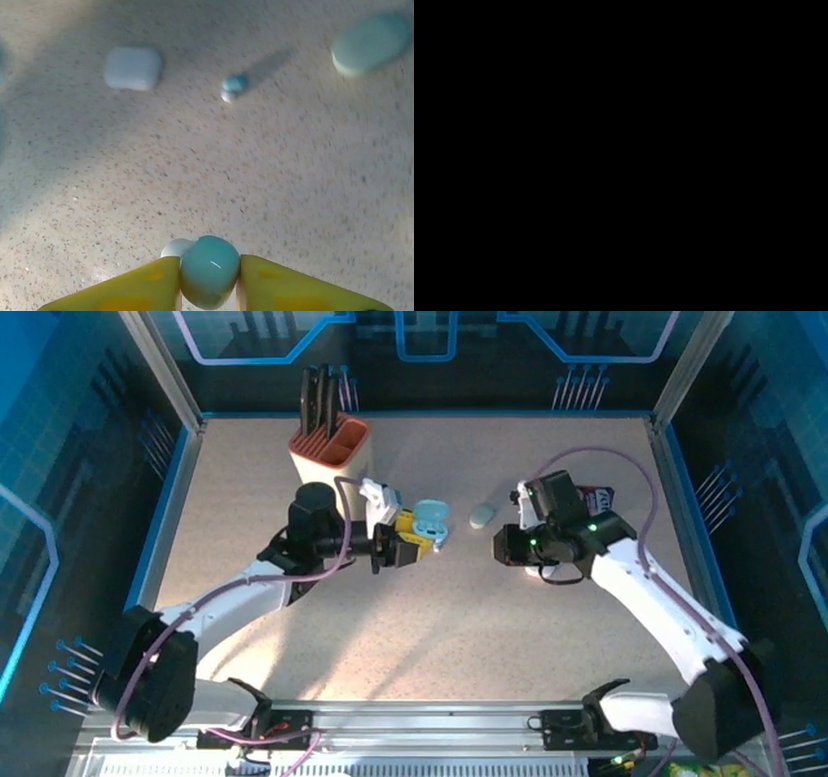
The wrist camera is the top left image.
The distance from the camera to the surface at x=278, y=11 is 33.4cm.
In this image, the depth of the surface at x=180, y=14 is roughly 36.3cm.
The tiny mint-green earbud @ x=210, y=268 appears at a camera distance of 8.2cm.
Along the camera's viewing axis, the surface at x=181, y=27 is 36.0cm out.
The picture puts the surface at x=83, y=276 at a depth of 34.3cm.
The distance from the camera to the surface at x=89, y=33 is 39.2cm.
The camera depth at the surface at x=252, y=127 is 32.1cm.
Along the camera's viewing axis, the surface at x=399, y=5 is 30.3cm out.
